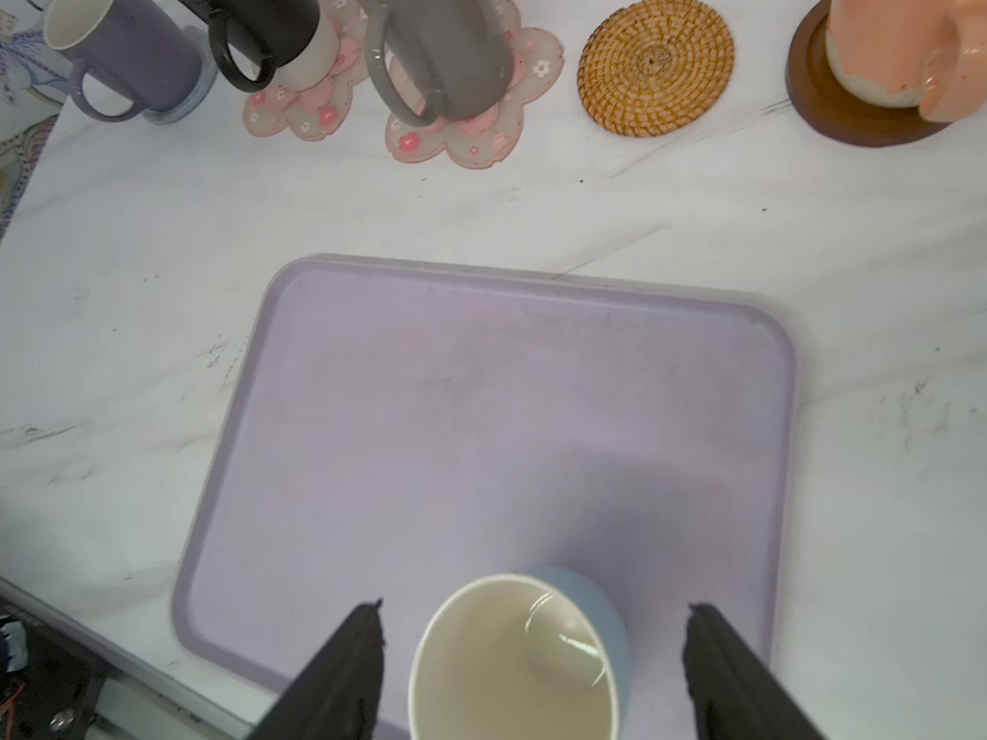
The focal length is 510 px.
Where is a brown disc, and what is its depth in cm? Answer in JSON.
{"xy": [654, 72], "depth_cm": 36.1}
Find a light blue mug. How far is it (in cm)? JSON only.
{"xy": [476, 706], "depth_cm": 23.1}
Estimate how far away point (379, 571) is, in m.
0.329
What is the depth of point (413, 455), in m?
0.342
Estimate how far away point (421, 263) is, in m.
0.384
